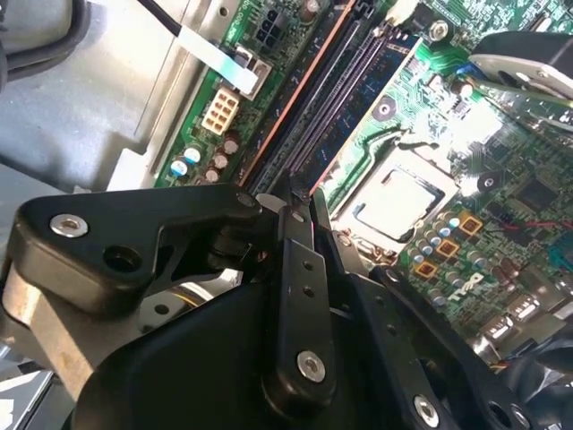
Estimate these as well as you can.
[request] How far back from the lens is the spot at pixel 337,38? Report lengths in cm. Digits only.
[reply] 14.8
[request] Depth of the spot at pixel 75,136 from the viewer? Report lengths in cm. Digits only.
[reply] 19.1
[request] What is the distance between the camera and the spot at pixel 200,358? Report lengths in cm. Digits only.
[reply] 6.3
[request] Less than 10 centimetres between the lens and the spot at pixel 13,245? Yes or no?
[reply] yes
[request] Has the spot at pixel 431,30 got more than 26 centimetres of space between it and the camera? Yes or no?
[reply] no
